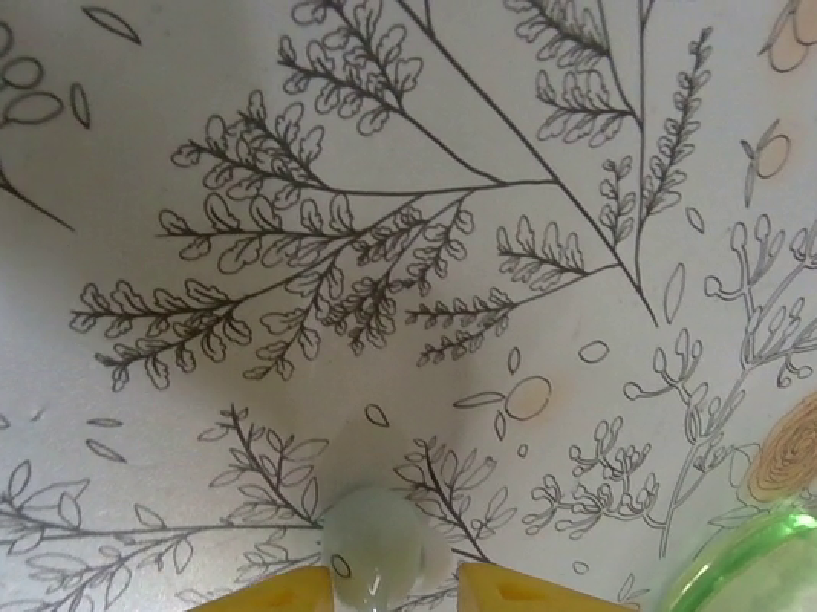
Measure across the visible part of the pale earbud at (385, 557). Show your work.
Actual span ≈ 2.0 cm
Edges: (347, 491), (408, 596)
Span in pixels = √((408 − 347)² + (596 − 491)²) = 121 px
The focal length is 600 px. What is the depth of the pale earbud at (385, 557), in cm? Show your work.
Distance from the camera = focal length × actual span ÷ span in pixels = 600 × 2.0 ÷ 121 = 9.9 cm
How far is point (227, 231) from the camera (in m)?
0.068
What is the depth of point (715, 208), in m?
0.096
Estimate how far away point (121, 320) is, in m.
0.069
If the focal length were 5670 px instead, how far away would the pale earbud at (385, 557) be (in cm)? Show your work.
Distance from the camera = focal length × actual span ÷ span in pixels = 5670 × 2.0 ÷ 121 = 93.7 cm
